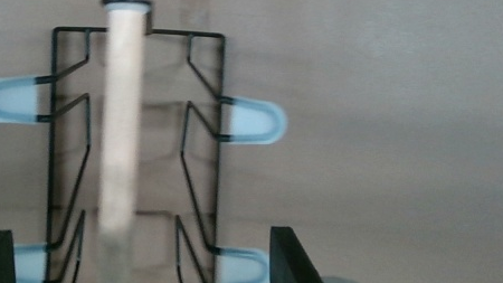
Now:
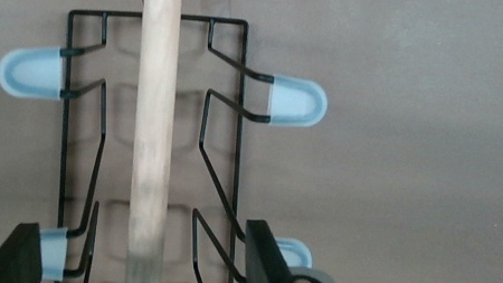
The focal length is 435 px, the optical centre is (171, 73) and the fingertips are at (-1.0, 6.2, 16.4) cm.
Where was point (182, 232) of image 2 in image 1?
[166, 237]
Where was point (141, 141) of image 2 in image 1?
[106, 164]
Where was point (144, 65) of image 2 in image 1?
[108, 95]
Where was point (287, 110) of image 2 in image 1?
[249, 129]
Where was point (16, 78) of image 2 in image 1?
out of view
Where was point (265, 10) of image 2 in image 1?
[242, 23]
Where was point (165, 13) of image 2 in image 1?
[127, 47]
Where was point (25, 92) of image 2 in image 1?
[3, 118]
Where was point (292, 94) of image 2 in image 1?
[252, 115]
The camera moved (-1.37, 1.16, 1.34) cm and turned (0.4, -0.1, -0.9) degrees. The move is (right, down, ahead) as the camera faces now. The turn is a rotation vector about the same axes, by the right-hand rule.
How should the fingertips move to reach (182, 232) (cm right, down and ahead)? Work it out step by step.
In image 1: (166, 237)
Lens distortion: small
Corrected for the turn = (166, 237) rotated by (-0.4, 0.1, 0.9) degrees = (164, 240)
Disparity in x = 164 − 182 = -18 px
Pixels from centre = 164 − 171 = -7 px
Depth = (focal length × move right − pixels from centre × move ahead) / disparity = (435 × (-1.37) − (-7) × 1.34) / (-18) = (-595.95 − (-9.38)) / (-18) = -586.57 / (-18) = 32.6 cm
Right of the camera = (x − centre x) × depth / focal length = (182 − 171) × 32.6 / 435 = 0.8 cm
Down from the camera = (y − centre y) × depth / focal length = (232 − 73) × 32.6 / 435 = 11.9 cm
Offset = (right, down, depth) − fingertips = (0.8, 11.9, 32.6) − (-1.0, 6.2, 16.4) = (1.8, 5.7, 16.2) cm
Between the fingers? no
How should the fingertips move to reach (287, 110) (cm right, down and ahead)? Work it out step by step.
In image 1: (249, 129)
Lens distortion: small
Corrected for the turn = (249, 129) rotated by (-0.4, 0.1, 0.9) degrees = (249, 133)
Disparity in x = 249 − 287 = -38 px
Pixels from centre = 249 − 171 = 78 px
Depth = (focal length × move right − pixels from centre × move ahead) / disparity = (435 × (-1.37) − 78 × 1.34) / (-38) = (-595.95 − 104.52) / (-38) = -700.47 / (-38) = 18.4 cm
Right of the camera = (x − centre x) × depth / focal length = (287 − 171) × 18.4 / 435 = 4.9 cm
Down from the camera = (y − centre y) × depth / focal length = (110 − 73) × 18.4 / 435 = 1.6 cm
Offset = (right, down, depth) − fingertips = (4.9, 1.6, 18.4) − (-1.0, 6.2, 16.4) = (5.9, -4.6, 2.0) cm
Between the fingers? no
